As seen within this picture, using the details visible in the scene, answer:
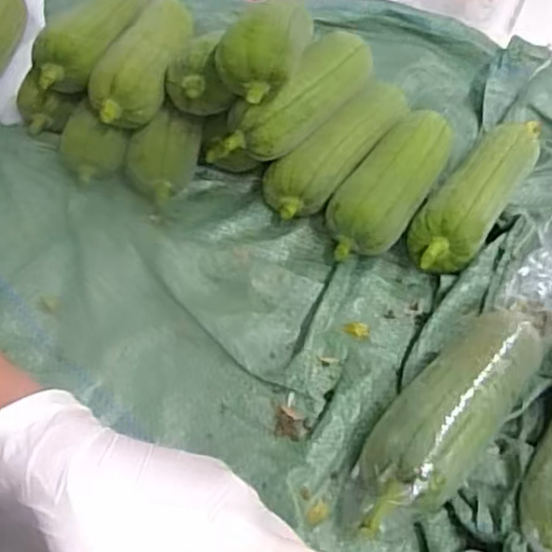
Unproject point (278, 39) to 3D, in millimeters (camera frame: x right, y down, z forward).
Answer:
(0, -180, 537)

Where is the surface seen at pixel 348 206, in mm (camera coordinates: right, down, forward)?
(59, -58, 593)

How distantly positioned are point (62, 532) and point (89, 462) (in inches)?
1.12

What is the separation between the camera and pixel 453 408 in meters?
0.48

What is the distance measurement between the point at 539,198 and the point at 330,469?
1.267 ft

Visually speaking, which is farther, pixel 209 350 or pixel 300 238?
pixel 300 238

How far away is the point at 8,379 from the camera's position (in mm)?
310

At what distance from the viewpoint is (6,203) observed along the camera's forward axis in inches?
23.80

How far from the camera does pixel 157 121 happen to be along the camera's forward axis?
25.11 inches

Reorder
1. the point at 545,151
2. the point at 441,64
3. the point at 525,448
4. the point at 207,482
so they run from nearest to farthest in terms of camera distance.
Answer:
the point at 207,482 → the point at 525,448 → the point at 545,151 → the point at 441,64

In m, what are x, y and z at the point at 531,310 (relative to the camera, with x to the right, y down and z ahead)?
(0.194, 0.027, 0.556)

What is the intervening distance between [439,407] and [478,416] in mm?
28

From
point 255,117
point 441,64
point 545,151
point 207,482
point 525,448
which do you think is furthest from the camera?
point 441,64

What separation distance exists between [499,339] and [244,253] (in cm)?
22.4

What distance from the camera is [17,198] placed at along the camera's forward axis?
614 millimetres

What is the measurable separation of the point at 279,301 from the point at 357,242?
0.273 feet

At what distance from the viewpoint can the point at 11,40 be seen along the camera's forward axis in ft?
2.31

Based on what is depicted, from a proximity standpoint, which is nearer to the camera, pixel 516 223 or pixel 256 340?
pixel 256 340

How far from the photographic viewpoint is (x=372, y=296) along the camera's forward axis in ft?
1.97

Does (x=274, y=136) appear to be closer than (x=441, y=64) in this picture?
Yes

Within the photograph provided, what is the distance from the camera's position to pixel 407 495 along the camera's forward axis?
447mm

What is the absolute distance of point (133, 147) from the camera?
0.63 metres

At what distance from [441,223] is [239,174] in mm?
202
